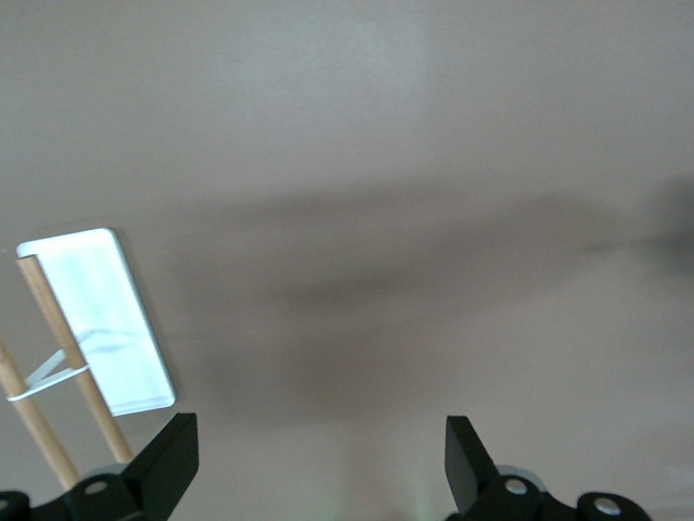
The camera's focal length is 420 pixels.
From the viewpoint of this photo, the surface at (x=151, y=498) is 0.116 meters away.
The surface at (x=0, y=224) has a depth from the camera of 0.463 meters.
The distance from the camera to the surface at (x=602, y=365) is 0.558 meters.
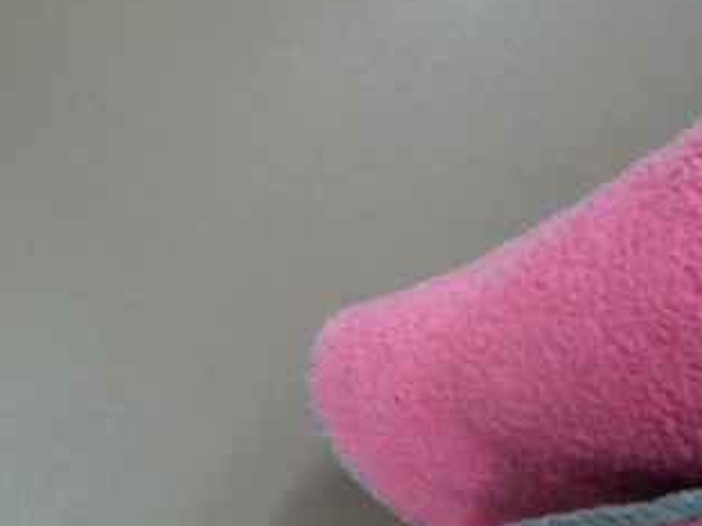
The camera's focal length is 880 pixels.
From the viewpoint of this photo, the surface at (x=502, y=398) is 0.178 meters away.
The surface at (x=68, y=265) has a depth from the camera of 0.357 meters.
The distance from the camera to the surface at (x=617, y=328) is 0.153 meters.
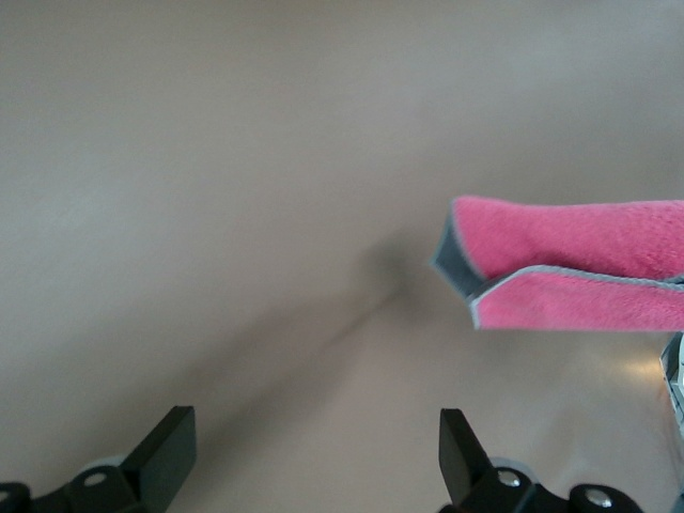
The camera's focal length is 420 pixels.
From the viewpoint of this photo, the surface at (x=485, y=345) is 0.552 meters away.
The surface at (x=487, y=389) has a depth from the camera of 0.547 meters.
The distance from the camera to the surface at (x=534, y=128) is 0.650 meters.
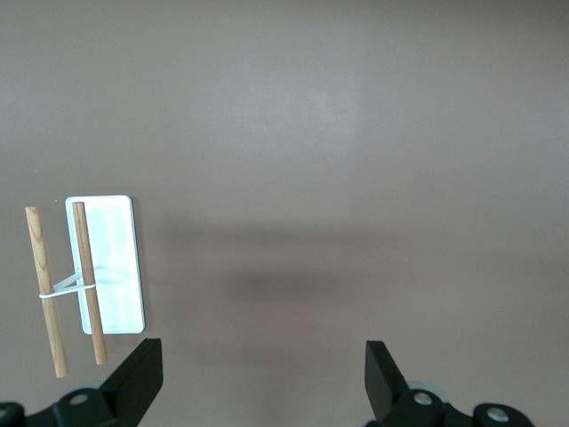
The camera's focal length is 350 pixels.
From the viewpoint of this photo, the surface at (x=110, y=165) is 0.554 meters away.
The surface at (x=55, y=195) has a depth from the camera of 0.563 meters.
The distance from the camera to the surface at (x=504, y=199) is 0.557 meters.
